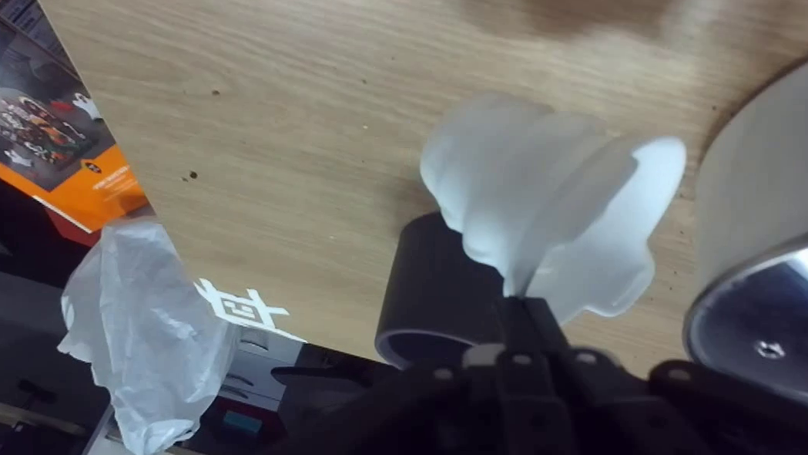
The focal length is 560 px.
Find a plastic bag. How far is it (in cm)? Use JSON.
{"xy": [150, 337], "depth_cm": 72.1}
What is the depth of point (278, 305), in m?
0.544
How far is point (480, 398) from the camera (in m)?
0.122
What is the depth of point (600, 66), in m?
0.235
